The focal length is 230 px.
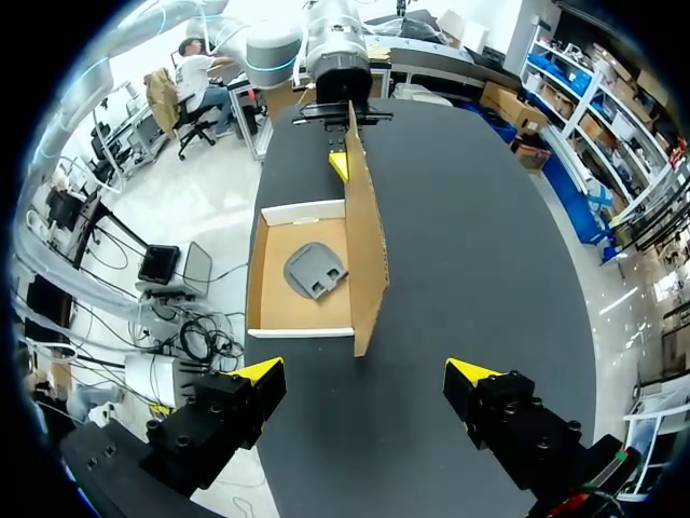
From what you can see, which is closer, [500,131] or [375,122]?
[375,122]

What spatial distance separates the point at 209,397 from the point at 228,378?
0.012 m

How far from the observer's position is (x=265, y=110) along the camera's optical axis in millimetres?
1777

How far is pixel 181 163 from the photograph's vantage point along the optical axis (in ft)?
5.144

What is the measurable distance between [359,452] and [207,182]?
1961mm

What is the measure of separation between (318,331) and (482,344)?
9.76 inches

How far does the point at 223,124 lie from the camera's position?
1.593 metres

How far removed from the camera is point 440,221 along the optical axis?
1.280 feet

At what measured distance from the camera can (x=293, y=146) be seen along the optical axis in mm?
463

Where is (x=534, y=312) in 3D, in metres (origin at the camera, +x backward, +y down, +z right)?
(-0.329, 0.068, 0.322)

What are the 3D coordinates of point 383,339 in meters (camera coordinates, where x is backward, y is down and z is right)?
(-0.310, 0.089, 0.031)

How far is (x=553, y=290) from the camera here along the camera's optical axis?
34.7 centimetres

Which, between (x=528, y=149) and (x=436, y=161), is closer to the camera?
(x=436, y=161)

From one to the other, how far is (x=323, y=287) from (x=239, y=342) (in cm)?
82.1

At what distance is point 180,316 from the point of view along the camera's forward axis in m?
0.867

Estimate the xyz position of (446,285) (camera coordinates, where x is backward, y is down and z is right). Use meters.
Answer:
(-0.343, 0.015, 0.136)

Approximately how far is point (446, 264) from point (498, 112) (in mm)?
1985

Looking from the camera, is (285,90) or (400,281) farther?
(285,90)

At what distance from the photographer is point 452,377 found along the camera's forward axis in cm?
9.2

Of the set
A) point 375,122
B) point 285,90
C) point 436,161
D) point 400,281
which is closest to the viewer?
point 375,122

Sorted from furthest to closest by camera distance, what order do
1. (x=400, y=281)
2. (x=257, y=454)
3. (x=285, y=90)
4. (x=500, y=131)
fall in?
(x=500, y=131)
(x=285, y=90)
(x=257, y=454)
(x=400, y=281)

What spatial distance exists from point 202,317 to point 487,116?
7.434 ft

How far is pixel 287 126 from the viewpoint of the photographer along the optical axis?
0.500 meters
